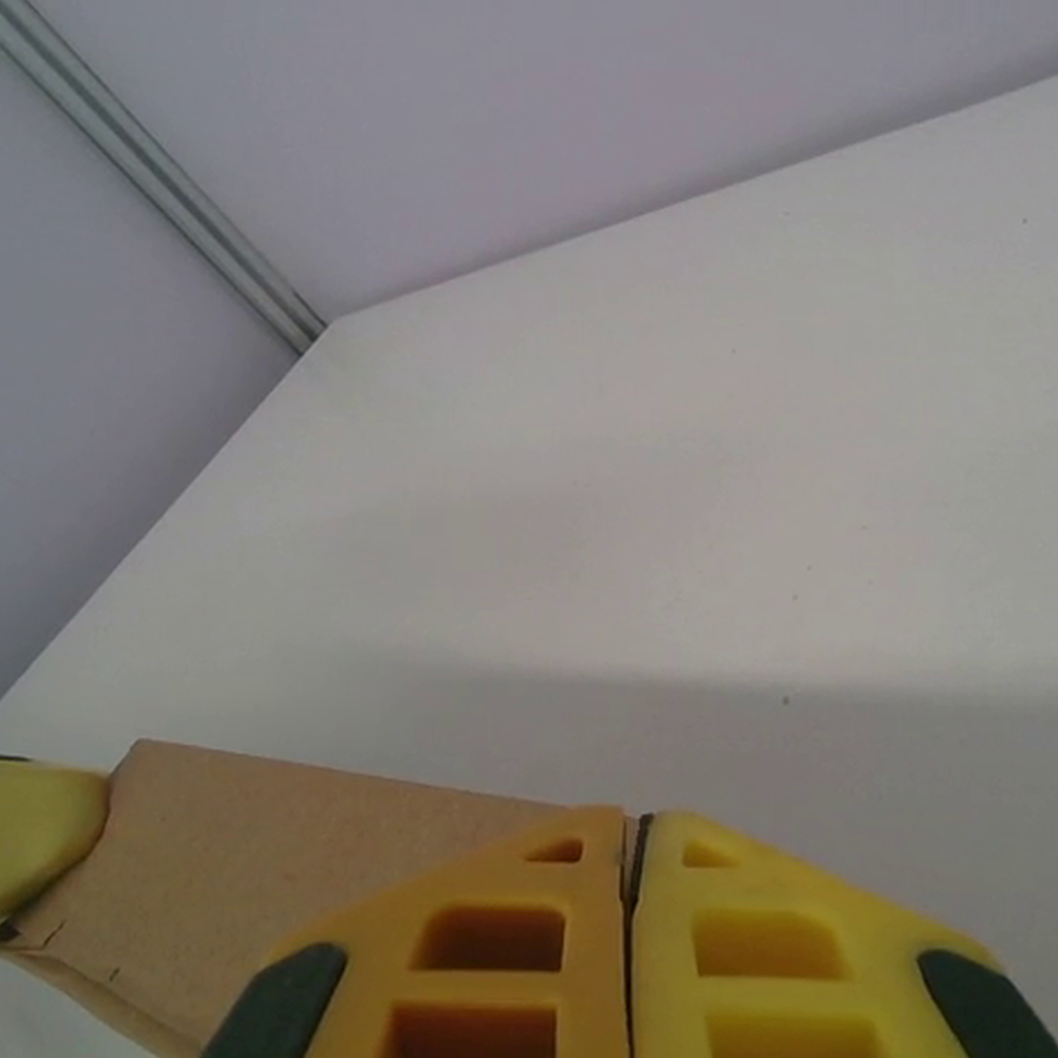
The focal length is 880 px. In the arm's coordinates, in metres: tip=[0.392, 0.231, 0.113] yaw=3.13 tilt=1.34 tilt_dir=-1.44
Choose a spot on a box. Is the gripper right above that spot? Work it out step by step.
Box: at (251, 853)
Going straight down, the gripper lands: below the picture
Error right in the picture ≈ -0.085 m
Error up in the picture ≈ 0.030 m
Picture right, in the arm's axes = (cos(yaw), sin(yaw)) = (cos(3.13), sin(3.13)) = (-1.000, 0.012)
Picture up, in the arm's axes = (-sin(yaw), cos(yaw)) = (-0.012, -1.000)
Move = error right · picture right + error up · picture up = -0.085 · (-1.000, 0.012) + 0.030 · (-0.012, -1.000) = (0.085, -0.031) m
New position = tip + move = (0.392, 0.231) + (0.085, -0.031) = (0.477, 0.200) m
Length of the move = √(0.085² + (-0.031)²) = 0.090 m
Lined up (within 0.02 m)? 0.090 ≥ 0.02, so no
